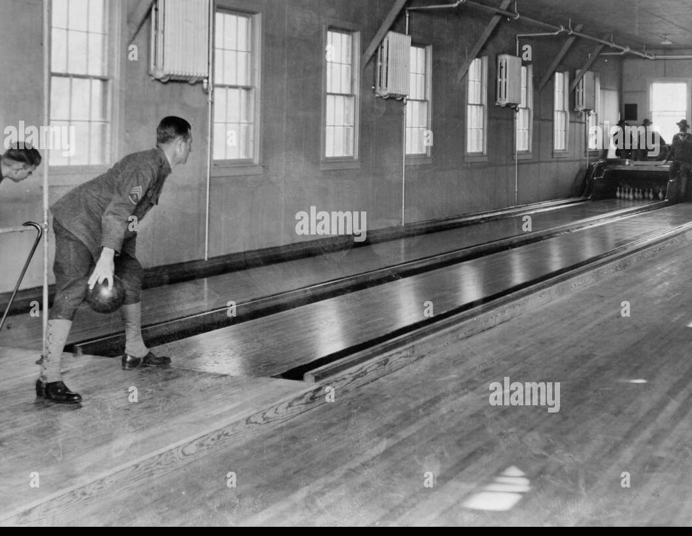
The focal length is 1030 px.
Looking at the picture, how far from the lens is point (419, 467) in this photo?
13.7 feet

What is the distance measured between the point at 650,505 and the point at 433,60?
11104 millimetres

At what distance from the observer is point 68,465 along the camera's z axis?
3.79m

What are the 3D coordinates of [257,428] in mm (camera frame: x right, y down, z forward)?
(-396, 720, 4613)

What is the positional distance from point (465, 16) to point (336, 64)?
3.59m

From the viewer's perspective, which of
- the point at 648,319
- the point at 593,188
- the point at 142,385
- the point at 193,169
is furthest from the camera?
the point at 593,188

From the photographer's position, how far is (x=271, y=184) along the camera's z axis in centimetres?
1060

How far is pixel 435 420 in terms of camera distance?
4868mm

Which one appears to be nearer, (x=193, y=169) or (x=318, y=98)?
(x=193, y=169)

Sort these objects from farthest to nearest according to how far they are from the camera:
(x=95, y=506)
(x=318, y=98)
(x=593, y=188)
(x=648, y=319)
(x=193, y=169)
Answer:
(x=593, y=188), (x=318, y=98), (x=193, y=169), (x=648, y=319), (x=95, y=506)

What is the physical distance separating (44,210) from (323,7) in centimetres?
720

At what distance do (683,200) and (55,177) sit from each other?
48.3 feet

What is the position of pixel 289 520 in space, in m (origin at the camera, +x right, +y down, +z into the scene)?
(-0.20, 0.88, 3.58)

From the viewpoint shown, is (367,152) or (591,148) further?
(591,148)

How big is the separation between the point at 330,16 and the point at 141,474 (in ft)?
27.6

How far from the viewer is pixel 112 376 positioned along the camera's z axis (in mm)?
5127

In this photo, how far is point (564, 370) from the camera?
5.91 metres

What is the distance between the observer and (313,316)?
7182 millimetres

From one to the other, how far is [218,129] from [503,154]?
809 cm

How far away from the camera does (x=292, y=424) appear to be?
481 cm

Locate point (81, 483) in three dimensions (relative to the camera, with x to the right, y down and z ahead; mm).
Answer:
(-933, 757, 3616)

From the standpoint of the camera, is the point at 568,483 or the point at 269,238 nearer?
the point at 568,483

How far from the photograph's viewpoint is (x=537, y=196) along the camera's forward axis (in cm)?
1871
